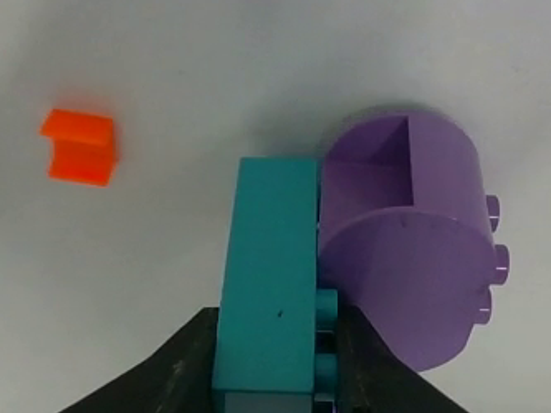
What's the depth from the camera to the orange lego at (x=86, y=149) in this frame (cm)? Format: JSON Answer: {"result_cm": 16.2}
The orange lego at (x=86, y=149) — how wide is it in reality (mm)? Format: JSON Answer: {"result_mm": 15}
